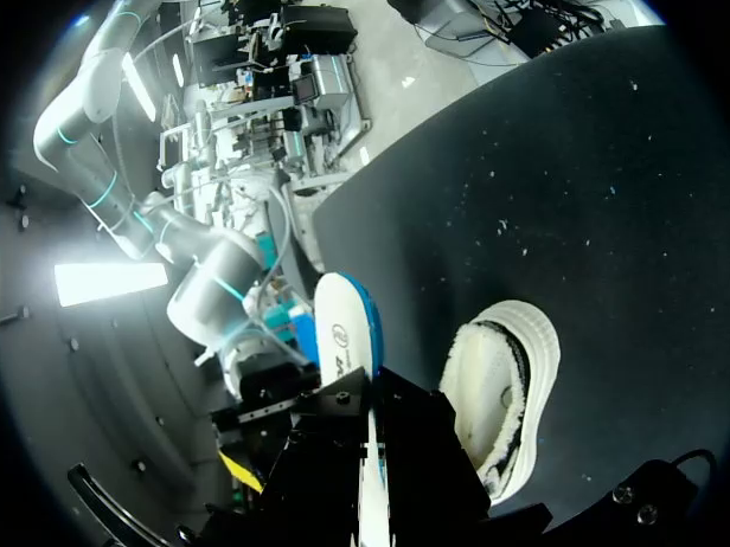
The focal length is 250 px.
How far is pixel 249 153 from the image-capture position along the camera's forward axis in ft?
10.866

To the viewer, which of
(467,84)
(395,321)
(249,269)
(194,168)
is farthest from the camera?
(194,168)

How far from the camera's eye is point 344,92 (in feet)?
4.736

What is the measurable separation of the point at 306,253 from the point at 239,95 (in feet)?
15.197

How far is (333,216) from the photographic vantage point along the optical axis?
490 millimetres

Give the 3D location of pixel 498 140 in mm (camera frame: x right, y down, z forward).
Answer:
(89, -92, 135)

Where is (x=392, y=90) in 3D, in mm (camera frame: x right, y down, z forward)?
(154, -1107, 1206)

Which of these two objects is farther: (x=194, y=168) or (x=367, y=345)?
(x=194, y=168)

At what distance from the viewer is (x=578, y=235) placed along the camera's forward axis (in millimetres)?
105

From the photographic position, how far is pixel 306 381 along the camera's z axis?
217mm

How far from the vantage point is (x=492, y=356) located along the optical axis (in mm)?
174

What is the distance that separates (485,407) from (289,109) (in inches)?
98.45

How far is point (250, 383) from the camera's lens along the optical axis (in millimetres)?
208

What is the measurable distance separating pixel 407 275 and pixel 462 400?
0.160m

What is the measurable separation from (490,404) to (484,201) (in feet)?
0.610

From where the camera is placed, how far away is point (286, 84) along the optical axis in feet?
6.312

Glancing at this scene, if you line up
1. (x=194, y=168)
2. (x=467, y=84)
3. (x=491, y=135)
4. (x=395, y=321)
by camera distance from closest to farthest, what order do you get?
(x=491, y=135) < (x=395, y=321) < (x=467, y=84) < (x=194, y=168)

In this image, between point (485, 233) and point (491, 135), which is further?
point (485, 233)

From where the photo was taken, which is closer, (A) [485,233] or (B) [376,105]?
(A) [485,233]

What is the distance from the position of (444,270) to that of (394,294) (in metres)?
0.125

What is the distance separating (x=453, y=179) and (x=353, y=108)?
175.7cm

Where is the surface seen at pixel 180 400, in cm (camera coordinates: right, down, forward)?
(-315.3, 209.5, 295.8)

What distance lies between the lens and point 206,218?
5.973ft
